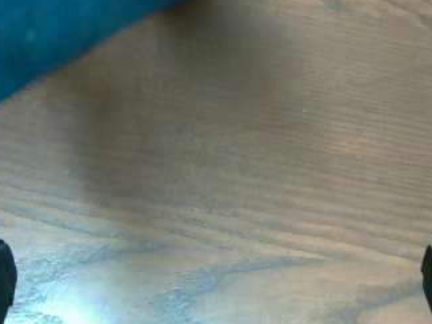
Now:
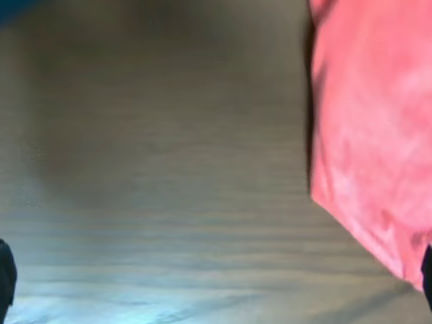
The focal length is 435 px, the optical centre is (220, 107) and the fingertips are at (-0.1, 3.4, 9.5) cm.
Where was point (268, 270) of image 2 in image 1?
[333, 241]
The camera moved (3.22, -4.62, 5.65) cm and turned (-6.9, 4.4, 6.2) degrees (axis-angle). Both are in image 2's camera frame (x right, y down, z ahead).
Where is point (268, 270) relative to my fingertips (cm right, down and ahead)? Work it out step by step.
Match in image 1: (333, 241)
Lens distortion: small
Without the rotation = (333, 241) rotated by (6.9, -4.4, -6.2) degrees = (306, 173)
Parallax in y = 173 − 270 = -97 px
Pixels from centre = 173 − 107 = 66 px
Depth = (focal length × move down − pixels from centre × move ahead) ÷ parallax = (435 × (-4.62) − 66 × 5.65) ÷ (-97) = (-2009.7 − 372.9) ÷ (-97) = -2382.6 ÷ (-97) = 24.6 cm
Right of the camera = (x − centre x) × depth ÷ focal length = (268 − 220) × 24.6 ÷ 435 = 2.7 cm
Down from the camera = (y − centre y) × depth ÷ focal length = (270 − 107) × 24.6 ÷ 435 = 9.2 cm
Offset = (right, down, depth) − fingertips = (2.7, 9.2, 24.6) − (-0.1, 3.4, 9.5) = (2.8, 5.8, 15.1) cm
Would closing now pinch that exact spot? no
